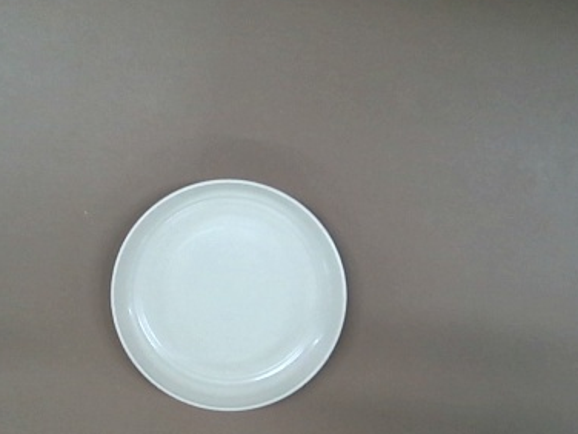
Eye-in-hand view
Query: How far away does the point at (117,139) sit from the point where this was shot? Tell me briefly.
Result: It's 50.5 centimeters away.
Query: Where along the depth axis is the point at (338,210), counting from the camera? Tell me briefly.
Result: 51.8 centimeters, roughly.
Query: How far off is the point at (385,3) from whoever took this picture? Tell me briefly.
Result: That's 51.1 centimeters.
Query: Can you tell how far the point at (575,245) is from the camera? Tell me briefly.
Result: The point at (575,245) sits about 53.0 centimeters away.
